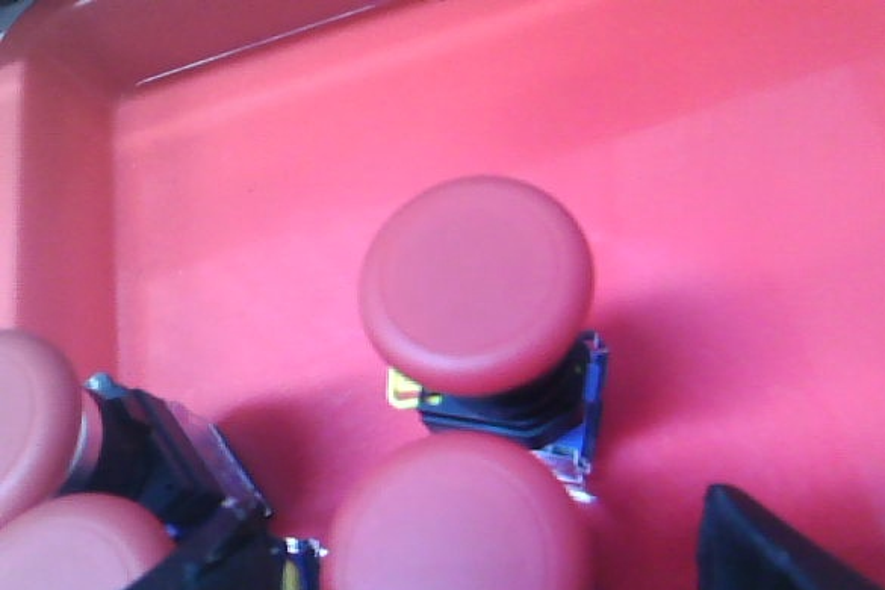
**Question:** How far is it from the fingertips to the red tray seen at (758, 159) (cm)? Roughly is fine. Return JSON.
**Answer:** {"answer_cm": 14}

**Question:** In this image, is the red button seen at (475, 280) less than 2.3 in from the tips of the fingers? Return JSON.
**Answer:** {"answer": true}

